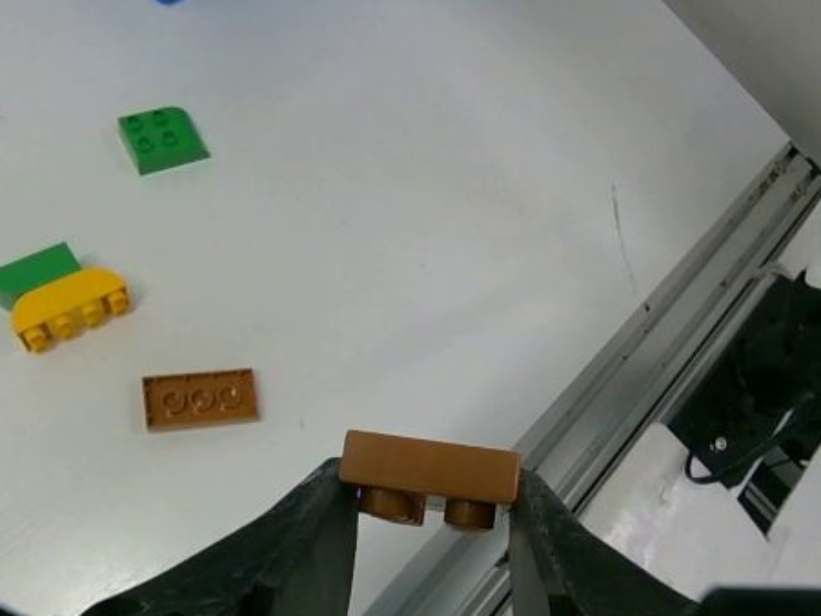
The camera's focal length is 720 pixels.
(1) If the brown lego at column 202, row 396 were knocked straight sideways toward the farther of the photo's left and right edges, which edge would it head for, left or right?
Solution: right
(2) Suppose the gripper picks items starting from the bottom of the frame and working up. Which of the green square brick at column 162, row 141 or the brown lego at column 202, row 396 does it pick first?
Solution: the brown lego
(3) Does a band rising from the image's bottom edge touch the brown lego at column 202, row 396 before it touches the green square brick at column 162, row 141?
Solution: yes
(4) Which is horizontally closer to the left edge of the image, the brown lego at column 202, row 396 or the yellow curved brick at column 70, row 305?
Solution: the yellow curved brick
